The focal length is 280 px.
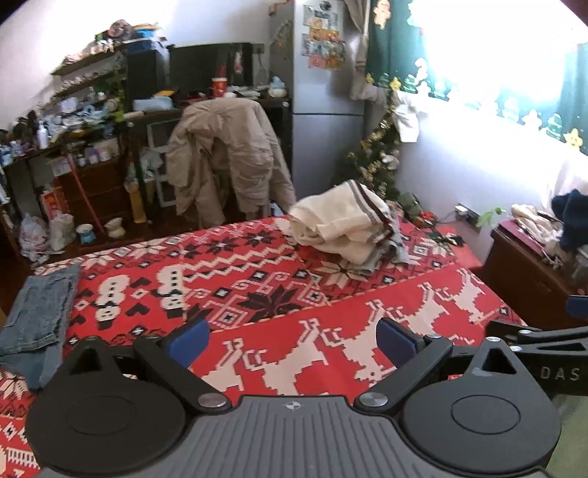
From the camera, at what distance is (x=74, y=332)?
34.0 centimetres

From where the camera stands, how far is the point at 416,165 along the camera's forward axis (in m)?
1.373

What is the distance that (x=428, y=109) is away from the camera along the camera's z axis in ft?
3.706

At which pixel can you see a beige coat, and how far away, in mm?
(224, 154), 1120 mm

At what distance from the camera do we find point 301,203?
0.536 meters

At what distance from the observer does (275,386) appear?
30.8cm

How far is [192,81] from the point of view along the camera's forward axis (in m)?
1.511

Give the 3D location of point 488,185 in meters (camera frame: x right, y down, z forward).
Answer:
(0.858, -0.315, 0.953)

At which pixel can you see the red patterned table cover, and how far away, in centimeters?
[257, 279], 47.4 centimeters

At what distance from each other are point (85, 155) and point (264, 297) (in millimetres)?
1766

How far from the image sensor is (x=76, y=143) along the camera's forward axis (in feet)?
4.005

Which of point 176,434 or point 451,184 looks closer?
point 176,434

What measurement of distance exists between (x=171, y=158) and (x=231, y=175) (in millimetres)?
284

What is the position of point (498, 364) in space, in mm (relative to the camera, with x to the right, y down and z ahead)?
(71, 38, 70)

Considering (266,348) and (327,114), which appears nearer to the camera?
(266,348)

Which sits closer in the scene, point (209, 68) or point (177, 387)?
point (177, 387)

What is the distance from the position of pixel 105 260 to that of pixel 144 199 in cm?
115.8

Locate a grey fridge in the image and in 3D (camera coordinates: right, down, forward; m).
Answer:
(323,110), at (0.187, -0.902, 1.518)

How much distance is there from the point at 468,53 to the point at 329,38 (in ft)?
2.862

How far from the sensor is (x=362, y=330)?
382 millimetres
